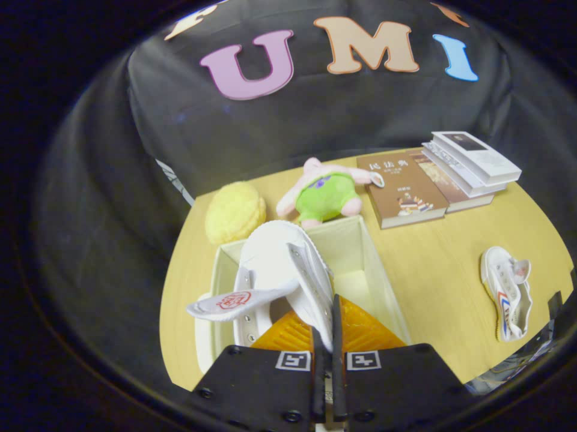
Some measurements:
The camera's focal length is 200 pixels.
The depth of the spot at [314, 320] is 100mm.
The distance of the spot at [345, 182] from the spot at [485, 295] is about 391mm.
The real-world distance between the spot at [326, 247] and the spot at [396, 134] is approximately 654mm.
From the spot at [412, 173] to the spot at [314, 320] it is 501mm.
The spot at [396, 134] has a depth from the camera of 616mm.
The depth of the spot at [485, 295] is 191mm.
